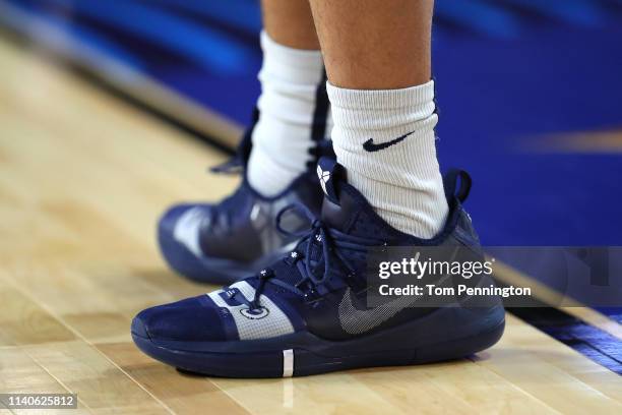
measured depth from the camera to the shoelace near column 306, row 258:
1.48 m.
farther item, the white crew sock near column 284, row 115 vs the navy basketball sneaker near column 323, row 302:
The white crew sock.
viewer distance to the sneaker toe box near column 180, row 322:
1.45 m.
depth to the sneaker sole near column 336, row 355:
1.47 m.
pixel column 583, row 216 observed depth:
1.86 m.
